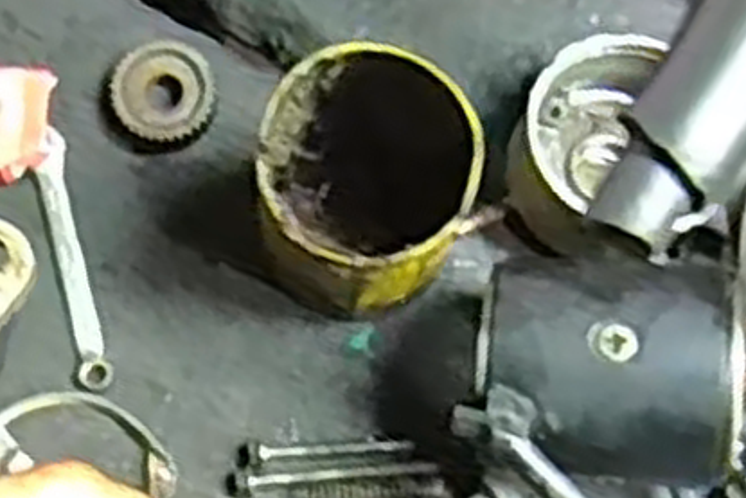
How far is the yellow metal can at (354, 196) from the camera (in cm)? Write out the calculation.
Edges: (365, 40), (365, 318)
Actual span parallel to the image plane ≈ 10.4 cm
Span in pixels = 318 - 40 = 278 px
Focal length ≈ 1350 px
Depth = focal length · actual span / span in pixels = 1350 · 10.4 / 278 = 50.5 cm
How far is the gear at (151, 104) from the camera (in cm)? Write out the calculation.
Edges: (100, 97), (216, 97)
Actual span parallel to the image plane ≈ 4.8 cm
Span in pixels = 216 - 100 = 116 px
Depth = focal length · actual span / span in pixels = 1350 · 4.8 / 116 = 55.9 cm
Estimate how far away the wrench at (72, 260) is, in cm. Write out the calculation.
Edges: (47, 130), (101, 395)
Actual span parallel to the image plane ≈ 11.2 cm
Span in pixels = √((101 - 47)² + (395 - 130)²) = 270 px
Depth = focal length · actual span / span in pixels = 1350 · 11.2 / 270 = 56.0 cm
